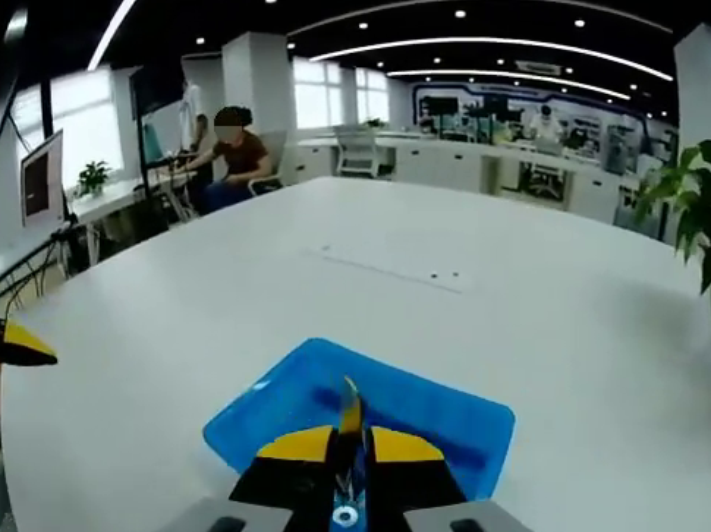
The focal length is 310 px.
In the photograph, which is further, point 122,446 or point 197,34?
point 197,34

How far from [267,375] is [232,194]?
1913mm

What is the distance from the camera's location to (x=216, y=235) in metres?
0.632

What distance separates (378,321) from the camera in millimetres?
345

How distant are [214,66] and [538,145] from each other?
4438mm

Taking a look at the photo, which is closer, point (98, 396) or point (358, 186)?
point (98, 396)

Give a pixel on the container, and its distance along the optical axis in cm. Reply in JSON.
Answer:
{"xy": [462, 436], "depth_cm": 18.5}

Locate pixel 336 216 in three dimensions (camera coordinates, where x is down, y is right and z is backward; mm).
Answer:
(-113, -43, -693)

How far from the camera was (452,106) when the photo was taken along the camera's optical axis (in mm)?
3811

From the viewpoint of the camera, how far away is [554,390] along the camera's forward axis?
0.230 m

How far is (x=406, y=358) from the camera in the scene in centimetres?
29.0

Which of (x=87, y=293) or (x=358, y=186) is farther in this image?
(x=358, y=186)

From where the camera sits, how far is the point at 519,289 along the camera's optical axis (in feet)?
1.273

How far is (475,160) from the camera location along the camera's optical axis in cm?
214.1

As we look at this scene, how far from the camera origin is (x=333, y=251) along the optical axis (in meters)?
0.521

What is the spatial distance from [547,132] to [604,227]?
3.822m

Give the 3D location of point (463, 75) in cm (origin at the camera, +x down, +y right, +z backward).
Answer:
(-344.0, 196.5, -457.0)

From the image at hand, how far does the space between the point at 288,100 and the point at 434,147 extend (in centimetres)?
247.8
